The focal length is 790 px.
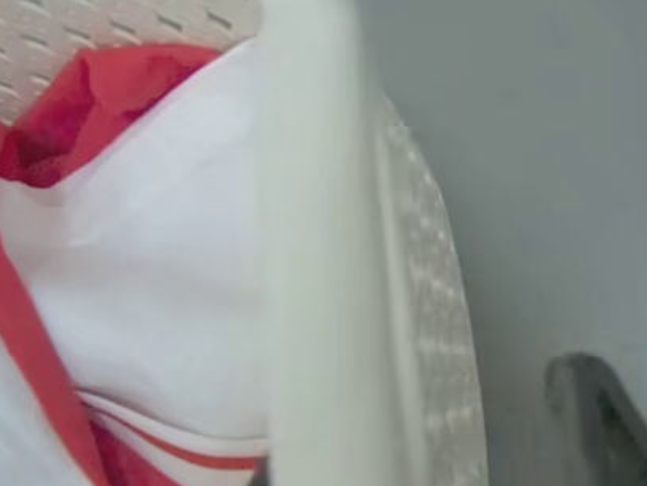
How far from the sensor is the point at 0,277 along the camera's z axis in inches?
7.79

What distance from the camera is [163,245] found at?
0.198 metres

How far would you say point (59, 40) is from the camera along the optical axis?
0.209 m

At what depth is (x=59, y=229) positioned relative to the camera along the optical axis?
0.679 feet

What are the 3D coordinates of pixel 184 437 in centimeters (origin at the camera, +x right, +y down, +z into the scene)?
(-3.3, 4.7, 19.3)

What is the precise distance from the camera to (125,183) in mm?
201

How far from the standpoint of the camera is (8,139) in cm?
22.1

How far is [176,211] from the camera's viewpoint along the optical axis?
0.647ft

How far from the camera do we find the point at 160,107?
200 mm

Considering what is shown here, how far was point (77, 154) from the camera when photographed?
21.7 centimetres
